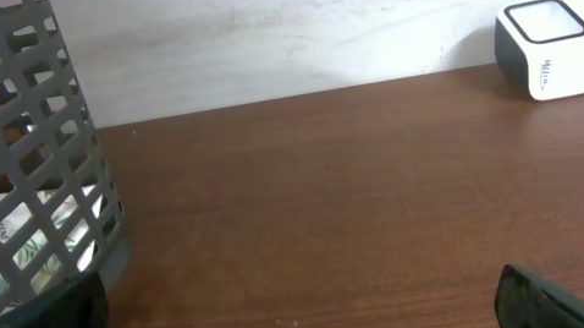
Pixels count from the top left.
the grey slotted basket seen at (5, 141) left/right of gripper	left
the grey slotted basket ahead of fingertips along the gripper's pointing direction (centimetres)	14.0
